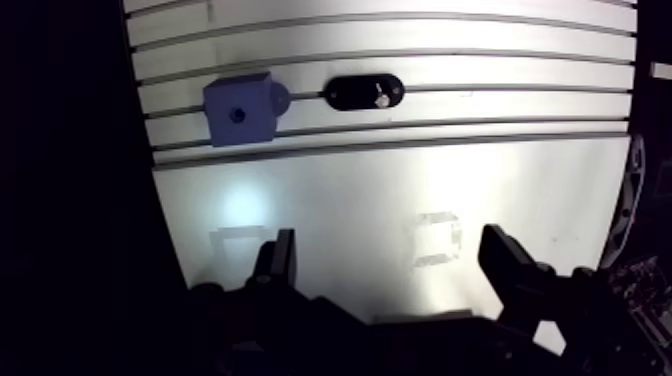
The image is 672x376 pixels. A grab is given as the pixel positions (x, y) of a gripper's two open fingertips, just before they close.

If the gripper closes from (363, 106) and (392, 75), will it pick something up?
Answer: Yes

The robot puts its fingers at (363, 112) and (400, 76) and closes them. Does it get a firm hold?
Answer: Yes

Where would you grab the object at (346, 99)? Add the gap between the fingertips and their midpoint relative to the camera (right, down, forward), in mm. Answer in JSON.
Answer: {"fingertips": [[373, 71], [373, 119]], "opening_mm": 64, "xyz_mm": [67, -124, 480]}

